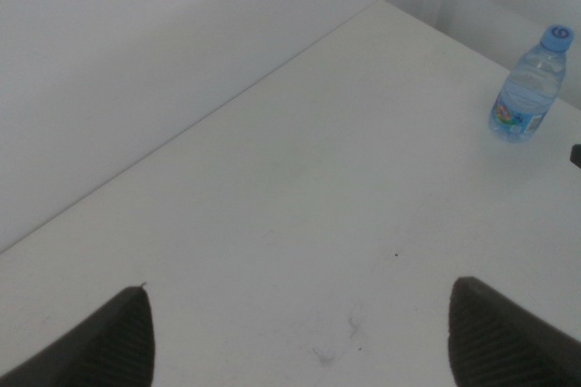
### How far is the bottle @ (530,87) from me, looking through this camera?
568 millimetres or so.

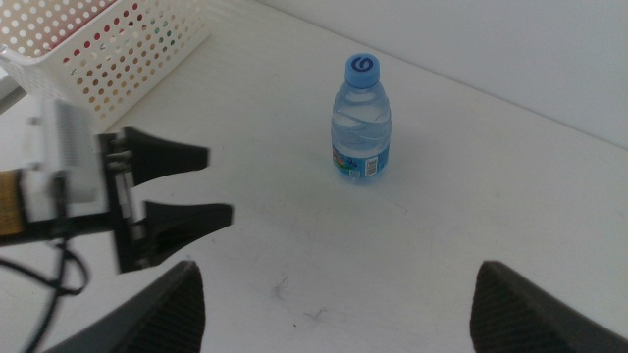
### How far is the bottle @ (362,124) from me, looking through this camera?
430 millimetres or so.

